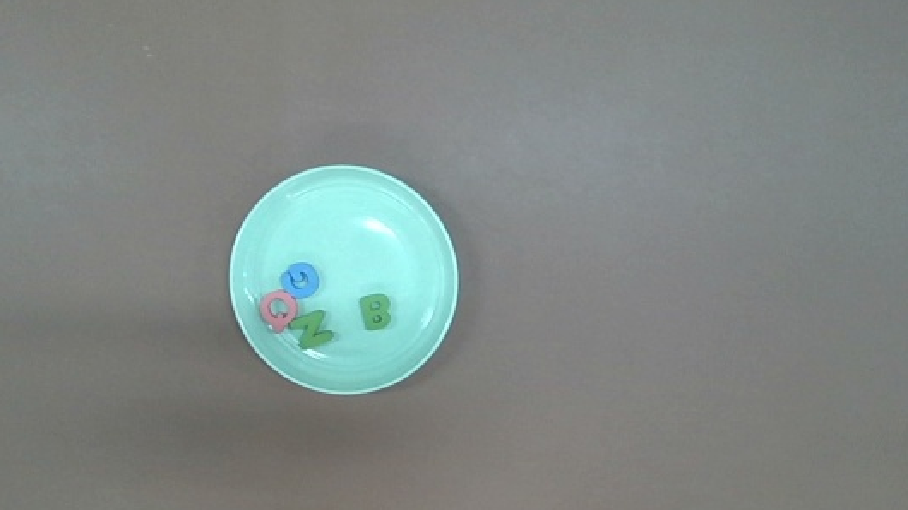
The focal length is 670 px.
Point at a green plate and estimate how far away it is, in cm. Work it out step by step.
Position in the image: (345, 260)
Endpoints: (262, 198), (424, 360)
Apparent span = sqrt((424 - 262)^2 + (360 - 198)^2) = 229 px
Physical span ≈ 19.8 cm
Distance from the camera = focal length * physical span / apparent span = 670 * 19.8 / 229 = 57.9 cm
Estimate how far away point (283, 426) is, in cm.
62.8
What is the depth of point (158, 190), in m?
0.589
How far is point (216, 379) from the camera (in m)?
0.621
